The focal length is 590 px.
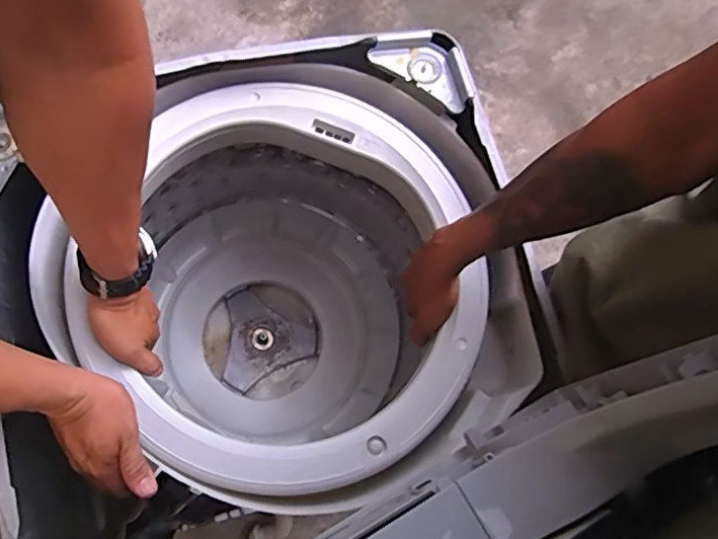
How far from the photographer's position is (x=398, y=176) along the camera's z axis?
0.661m

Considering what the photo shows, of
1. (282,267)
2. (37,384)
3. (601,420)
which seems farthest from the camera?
(282,267)

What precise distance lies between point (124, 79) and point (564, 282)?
44.3cm

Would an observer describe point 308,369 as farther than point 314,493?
Yes

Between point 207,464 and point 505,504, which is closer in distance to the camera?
point 505,504

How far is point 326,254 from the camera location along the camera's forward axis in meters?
1.057

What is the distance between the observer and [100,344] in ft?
1.744

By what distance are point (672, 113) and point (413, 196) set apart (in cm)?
28.1

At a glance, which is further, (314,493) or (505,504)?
(314,493)

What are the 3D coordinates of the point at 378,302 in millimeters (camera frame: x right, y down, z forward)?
(27, 56, 1027)

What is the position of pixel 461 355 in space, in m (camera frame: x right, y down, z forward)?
(0.098, 0.086, 0.614)

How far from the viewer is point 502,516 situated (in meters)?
0.405

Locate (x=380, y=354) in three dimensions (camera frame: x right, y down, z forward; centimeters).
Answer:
(3.1, 14.5, 102.7)

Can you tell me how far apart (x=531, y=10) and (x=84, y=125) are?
1.583 meters

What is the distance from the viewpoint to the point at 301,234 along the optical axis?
3.381ft

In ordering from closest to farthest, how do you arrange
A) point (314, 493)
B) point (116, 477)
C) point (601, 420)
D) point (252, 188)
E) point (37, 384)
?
point (601, 420), point (37, 384), point (116, 477), point (314, 493), point (252, 188)

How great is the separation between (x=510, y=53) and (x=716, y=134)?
140.2 centimetres

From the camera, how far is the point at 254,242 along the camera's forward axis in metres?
1.060

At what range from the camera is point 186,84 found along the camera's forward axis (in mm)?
624

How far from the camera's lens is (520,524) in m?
0.404

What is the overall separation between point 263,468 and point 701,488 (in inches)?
13.29

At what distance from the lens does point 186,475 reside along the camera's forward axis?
0.532 metres

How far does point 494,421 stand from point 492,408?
0.024 m
